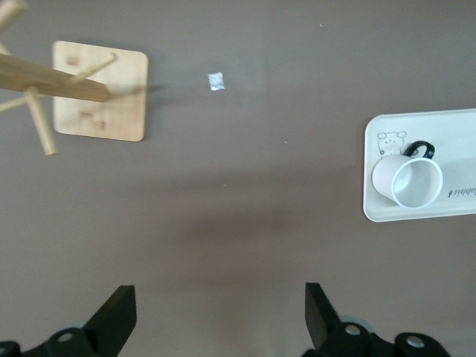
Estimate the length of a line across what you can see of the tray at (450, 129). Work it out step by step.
Real span ≈ 22.1 cm
Edges: (416, 113), (423, 218)
Span in the image = sqrt((423 - 416)^2 + (218 - 113)^2) = 105 px
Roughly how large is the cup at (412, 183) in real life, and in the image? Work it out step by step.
Real span ≈ 10.9 cm
Edges: (398, 155), (424, 206)
Span in the image = sqrt((424 - 398)^2 + (206 - 155)^2) = 57 px
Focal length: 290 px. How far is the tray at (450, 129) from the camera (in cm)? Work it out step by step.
Distance from the camera = focal length * real span / span in the image = 290 * 22.1 / 105 = 61.0 cm
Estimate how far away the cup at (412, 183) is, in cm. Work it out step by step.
Distance from the camera = focal length * real span / span in the image = 290 * 10.9 / 57 = 55.5 cm
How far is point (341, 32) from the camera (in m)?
0.525
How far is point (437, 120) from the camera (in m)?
0.570
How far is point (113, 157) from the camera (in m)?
0.550
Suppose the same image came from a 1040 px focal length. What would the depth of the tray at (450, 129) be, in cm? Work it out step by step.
Distance from the camera = focal length * real span / span in the image = 1040 * 22.1 / 105 = 218.9 cm
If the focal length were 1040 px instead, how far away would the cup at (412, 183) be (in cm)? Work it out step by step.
Distance from the camera = focal length * real span / span in the image = 1040 * 10.9 / 57 = 198.9 cm
